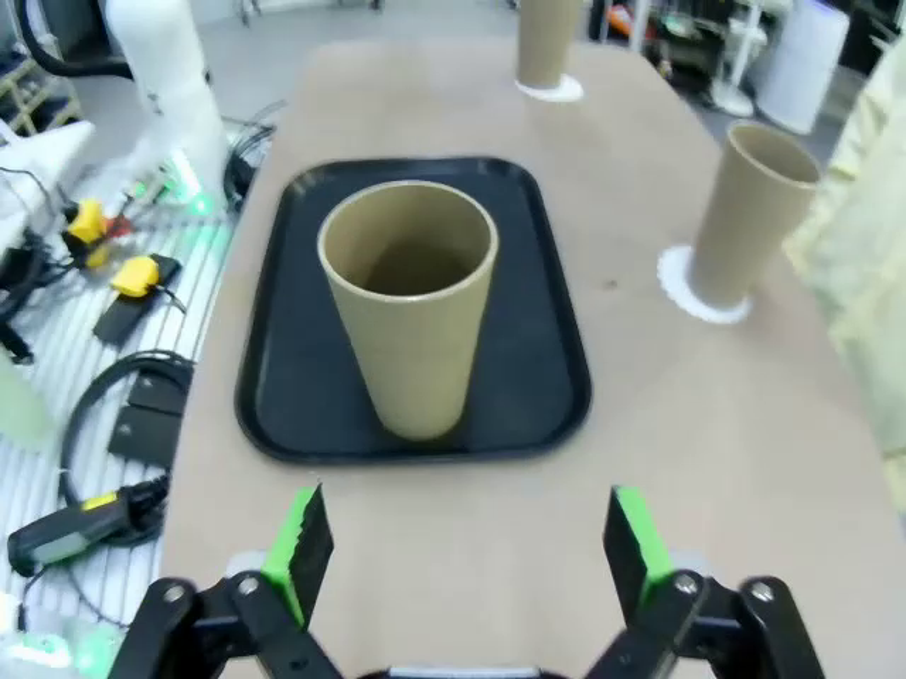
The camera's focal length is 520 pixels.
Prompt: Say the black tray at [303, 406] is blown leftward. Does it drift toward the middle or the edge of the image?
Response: the edge

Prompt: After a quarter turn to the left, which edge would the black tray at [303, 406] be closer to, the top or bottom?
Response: bottom

